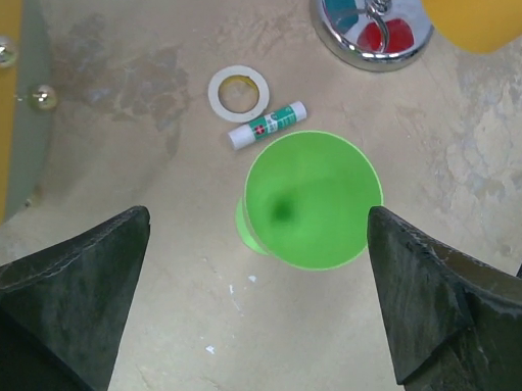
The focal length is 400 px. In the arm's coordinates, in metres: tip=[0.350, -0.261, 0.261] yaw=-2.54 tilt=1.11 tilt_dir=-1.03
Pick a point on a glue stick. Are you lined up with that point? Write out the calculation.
Glue stick: at (265, 126)
Where the gripper would land, going straight down: (235, 244)
Offset right in the picture: about 0.026 m
Offset up in the picture: about 0.113 m
Picture right, in the arm's axes = (cos(yaw), sin(yaw)) = (cos(-2.54), sin(-2.54)) = (-0.824, -0.566)
Picture up, in the arm's axes = (-sin(yaw), cos(yaw)) = (0.566, -0.824)
Move = offset right * picture right + offset up * picture up = 0.026 * (-0.824, -0.566) + 0.113 * (0.566, -0.824) = (0.043, -0.108) m
Goal = tip + move = (0.350, -0.261) + (0.043, -0.108) = (0.393, -0.369) m
Length of the move = sqrt(0.043^2 + (-0.108)^2) = 0.116 m
Lined up (within 0.02 m)? 0.116 >= 0.02, so no
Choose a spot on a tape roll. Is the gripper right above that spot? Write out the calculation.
Tape roll: at (244, 74)
Where the gripper would land, going straight down: (235, 244)
Offset right in the picture: about 0.005 m
Offset up in the picture: about 0.171 m
Picture right, in the arm's axes = (cos(yaw), sin(yaw)) = (cos(-2.54), sin(-2.54)) = (-0.824, -0.566)
Picture up, in the arm's axes = (-sin(yaw), cos(yaw)) = (0.566, -0.824)
Move = offset right * picture right + offset up * picture up = 0.005 * (-0.824, -0.566) + 0.171 * (0.566, -0.824) = (0.093, -0.144) m
Goal = tip + move = (0.350, -0.261) + (0.093, -0.144) = (0.443, -0.405) m
Length of the move = sqrt(0.093^2 + (-0.144)^2) = 0.171 m
Lined up (within 0.02 m)? 0.171 >= 0.02, so no
